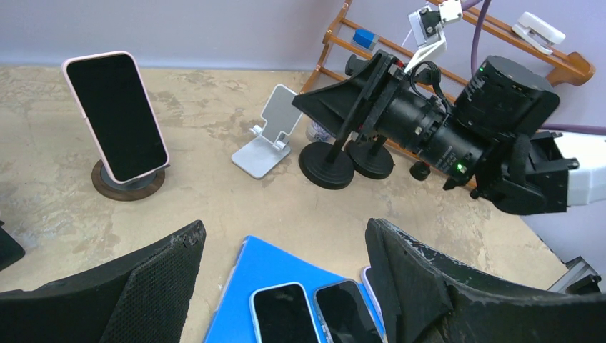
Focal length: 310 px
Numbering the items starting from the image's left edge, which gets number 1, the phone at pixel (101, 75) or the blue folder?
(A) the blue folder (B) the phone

B

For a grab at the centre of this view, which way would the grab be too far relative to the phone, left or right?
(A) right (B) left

A

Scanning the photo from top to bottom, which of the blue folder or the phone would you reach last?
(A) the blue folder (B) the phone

A

